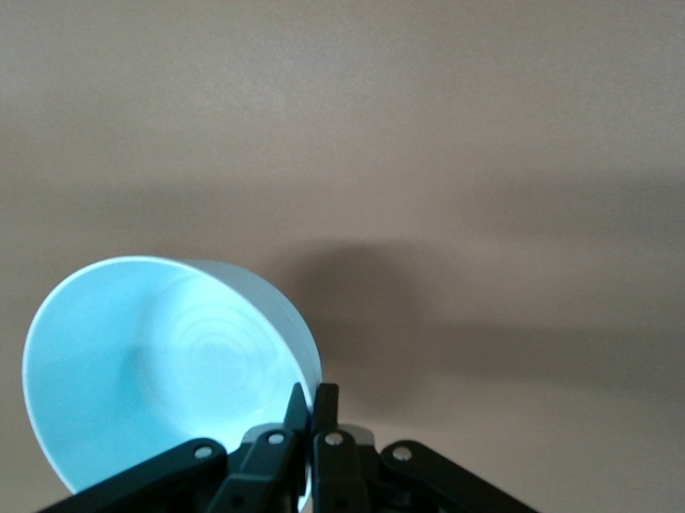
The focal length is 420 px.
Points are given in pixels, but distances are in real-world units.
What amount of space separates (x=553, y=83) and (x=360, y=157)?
0.329ft

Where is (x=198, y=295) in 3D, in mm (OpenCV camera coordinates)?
(-63, 16, 178)

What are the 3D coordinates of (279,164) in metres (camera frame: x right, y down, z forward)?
(-0.038, -0.054, 0.238)

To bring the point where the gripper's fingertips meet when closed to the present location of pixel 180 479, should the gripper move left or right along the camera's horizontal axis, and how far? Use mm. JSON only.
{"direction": "left", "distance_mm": 29}

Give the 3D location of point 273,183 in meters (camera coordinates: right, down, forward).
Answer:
(-0.042, -0.044, 0.242)

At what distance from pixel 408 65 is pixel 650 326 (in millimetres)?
184

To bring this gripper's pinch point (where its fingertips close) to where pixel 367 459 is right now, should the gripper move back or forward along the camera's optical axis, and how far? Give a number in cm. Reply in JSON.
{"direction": "back", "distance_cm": 4.8}

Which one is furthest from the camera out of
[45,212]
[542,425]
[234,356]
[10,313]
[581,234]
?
[10,313]

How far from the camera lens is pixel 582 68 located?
0.190 metres

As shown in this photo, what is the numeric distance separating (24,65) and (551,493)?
0.425 m

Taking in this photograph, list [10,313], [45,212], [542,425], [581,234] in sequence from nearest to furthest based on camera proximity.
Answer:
[581,234], [542,425], [45,212], [10,313]

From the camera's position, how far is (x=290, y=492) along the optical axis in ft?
0.360

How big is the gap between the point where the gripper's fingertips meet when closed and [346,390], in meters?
0.106

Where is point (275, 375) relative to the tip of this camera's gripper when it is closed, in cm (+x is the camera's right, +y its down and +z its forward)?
(-2.0, -0.8, 1.7)

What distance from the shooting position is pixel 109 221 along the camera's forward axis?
277 millimetres

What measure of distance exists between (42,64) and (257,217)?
0.168 meters

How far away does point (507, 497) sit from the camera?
0.308 feet

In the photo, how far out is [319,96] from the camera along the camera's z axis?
223 mm

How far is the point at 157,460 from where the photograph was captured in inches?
4.22

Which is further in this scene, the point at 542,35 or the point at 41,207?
the point at 41,207

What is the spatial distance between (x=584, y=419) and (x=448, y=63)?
0.210m

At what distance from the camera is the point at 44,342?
151 millimetres

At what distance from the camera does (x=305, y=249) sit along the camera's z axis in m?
0.248

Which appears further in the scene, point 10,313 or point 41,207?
point 10,313

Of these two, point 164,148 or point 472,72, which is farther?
point 164,148

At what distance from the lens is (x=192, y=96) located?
0.787 ft

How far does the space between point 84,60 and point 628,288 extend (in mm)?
336
